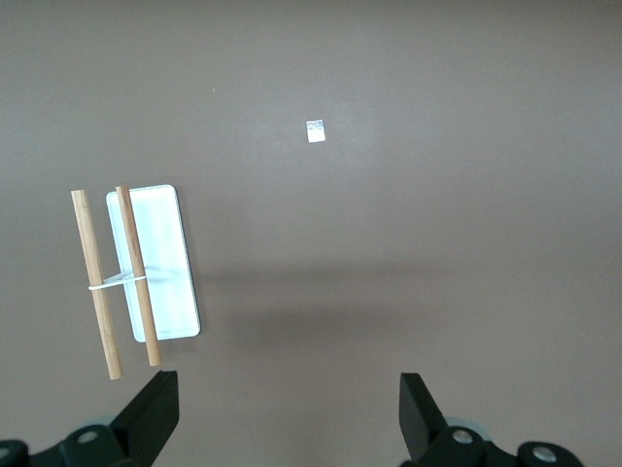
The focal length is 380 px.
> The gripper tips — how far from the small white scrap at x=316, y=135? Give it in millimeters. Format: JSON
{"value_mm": 446}
